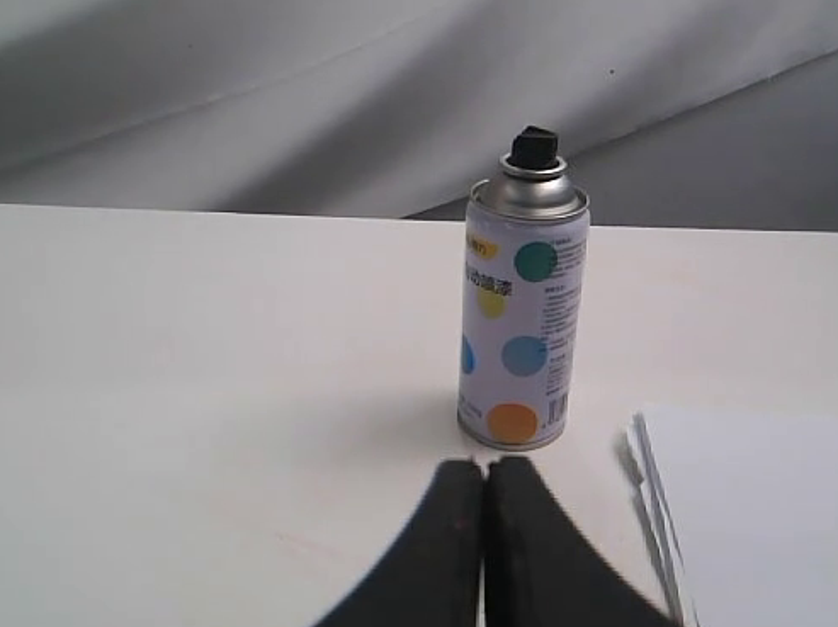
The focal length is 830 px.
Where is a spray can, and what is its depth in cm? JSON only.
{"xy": [527, 218], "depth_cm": 37.5}
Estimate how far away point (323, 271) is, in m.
0.61
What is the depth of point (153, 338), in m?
0.52
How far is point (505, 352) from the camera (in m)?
0.41
